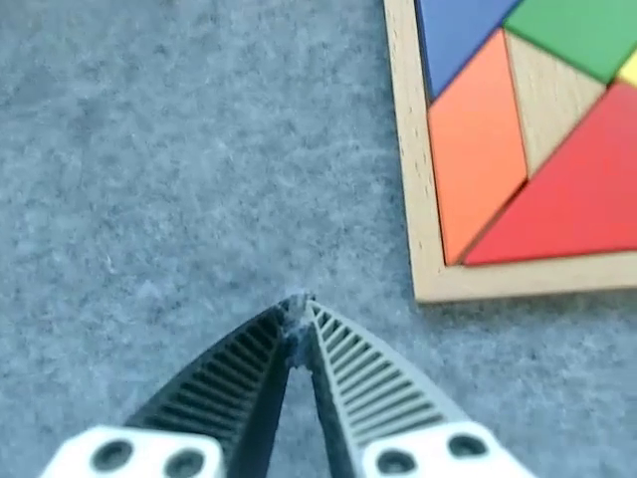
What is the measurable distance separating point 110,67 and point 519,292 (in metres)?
0.168

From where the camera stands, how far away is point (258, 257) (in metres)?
0.149

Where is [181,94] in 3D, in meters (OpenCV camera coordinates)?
(-0.051, -0.055, 0.167)

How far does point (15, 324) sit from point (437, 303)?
0.148 meters

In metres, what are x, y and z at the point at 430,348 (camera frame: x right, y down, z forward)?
(0.033, 0.032, 0.133)

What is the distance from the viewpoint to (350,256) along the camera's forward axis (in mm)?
143

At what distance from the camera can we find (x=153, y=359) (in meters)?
0.149

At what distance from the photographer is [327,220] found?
14.7cm

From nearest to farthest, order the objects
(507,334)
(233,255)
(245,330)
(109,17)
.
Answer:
(245,330)
(507,334)
(233,255)
(109,17)

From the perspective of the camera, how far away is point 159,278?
0.154 m

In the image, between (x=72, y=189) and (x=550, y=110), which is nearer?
(x=550, y=110)

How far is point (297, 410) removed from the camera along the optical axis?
0.138 meters

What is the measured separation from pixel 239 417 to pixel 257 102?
0.112 meters

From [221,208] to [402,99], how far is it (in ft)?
0.229

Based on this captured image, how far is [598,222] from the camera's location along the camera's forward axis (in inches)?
4.83

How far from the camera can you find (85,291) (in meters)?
0.159

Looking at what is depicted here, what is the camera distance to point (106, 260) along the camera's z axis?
160mm

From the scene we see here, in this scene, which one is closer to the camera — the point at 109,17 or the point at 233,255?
the point at 233,255

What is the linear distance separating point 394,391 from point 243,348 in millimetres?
37

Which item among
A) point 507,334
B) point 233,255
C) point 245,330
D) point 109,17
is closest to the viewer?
point 245,330

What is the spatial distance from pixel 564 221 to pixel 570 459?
0.064m

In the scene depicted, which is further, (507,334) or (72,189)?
(72,189)

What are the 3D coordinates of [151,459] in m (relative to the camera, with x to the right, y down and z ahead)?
(-0.026, 0.034, 0.071)
